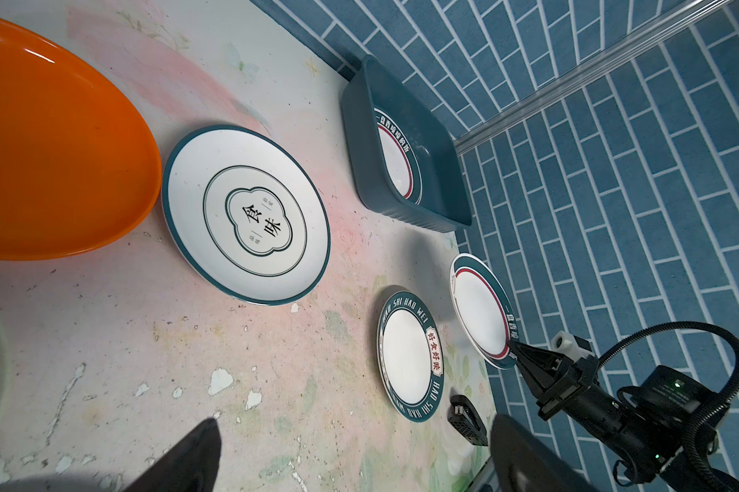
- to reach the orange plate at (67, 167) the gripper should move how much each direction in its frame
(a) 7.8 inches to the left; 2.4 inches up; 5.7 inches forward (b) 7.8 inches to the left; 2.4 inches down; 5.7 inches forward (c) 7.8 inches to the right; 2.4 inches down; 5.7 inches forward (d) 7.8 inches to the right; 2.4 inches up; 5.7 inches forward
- a
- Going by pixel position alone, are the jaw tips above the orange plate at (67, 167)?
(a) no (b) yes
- a
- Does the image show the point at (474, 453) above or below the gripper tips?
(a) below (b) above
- a
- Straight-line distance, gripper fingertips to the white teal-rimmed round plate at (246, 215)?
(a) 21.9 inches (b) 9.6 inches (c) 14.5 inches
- b
